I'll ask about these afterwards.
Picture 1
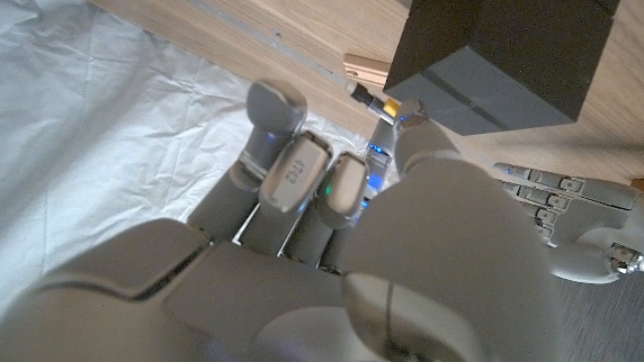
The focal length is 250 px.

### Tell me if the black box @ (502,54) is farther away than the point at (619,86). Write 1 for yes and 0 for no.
0

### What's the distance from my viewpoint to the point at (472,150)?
47.9 centimeters

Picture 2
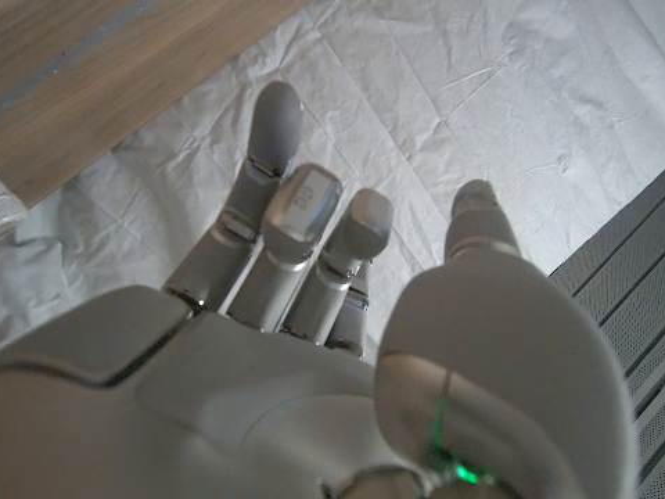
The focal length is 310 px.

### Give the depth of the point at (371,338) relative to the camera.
72.3 centimeters

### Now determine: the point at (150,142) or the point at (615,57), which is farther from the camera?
the point at (615,57)

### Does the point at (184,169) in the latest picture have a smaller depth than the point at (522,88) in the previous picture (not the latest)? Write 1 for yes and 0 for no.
0

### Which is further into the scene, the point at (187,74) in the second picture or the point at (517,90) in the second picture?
the point at (517,90) in the second picture

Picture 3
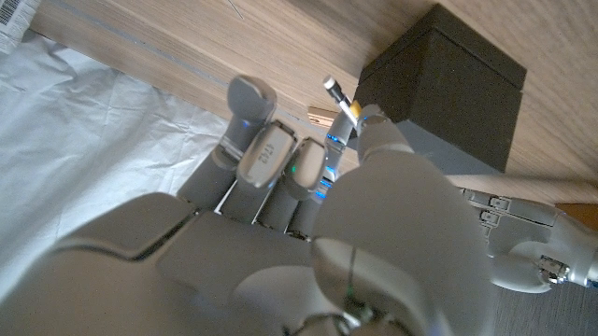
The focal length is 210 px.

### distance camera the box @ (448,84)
13.3 centimeters

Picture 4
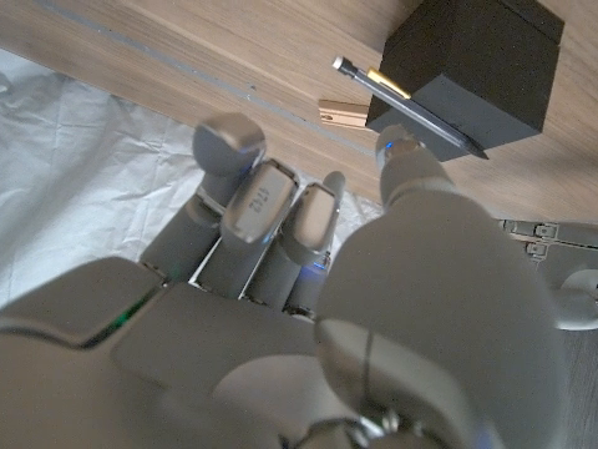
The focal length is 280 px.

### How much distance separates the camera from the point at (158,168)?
60.3 centimeters

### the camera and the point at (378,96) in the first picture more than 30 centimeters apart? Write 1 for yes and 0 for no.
1

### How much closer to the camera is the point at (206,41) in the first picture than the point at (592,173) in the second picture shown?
32.4 centimeters

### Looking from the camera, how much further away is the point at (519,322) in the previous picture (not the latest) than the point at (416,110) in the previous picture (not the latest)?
116.6 centimeters

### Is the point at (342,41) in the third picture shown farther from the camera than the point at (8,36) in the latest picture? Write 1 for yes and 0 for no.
0

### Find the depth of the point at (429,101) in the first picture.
18.2 centimeters

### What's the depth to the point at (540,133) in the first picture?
32.3 centimeters

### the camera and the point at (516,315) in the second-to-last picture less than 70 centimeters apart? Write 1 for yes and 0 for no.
0

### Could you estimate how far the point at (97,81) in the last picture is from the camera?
54.2 centimeters

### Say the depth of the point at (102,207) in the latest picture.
56.8 centimeters

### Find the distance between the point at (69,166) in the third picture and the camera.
52.6 centimeters

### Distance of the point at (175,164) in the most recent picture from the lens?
61.5 centimeters

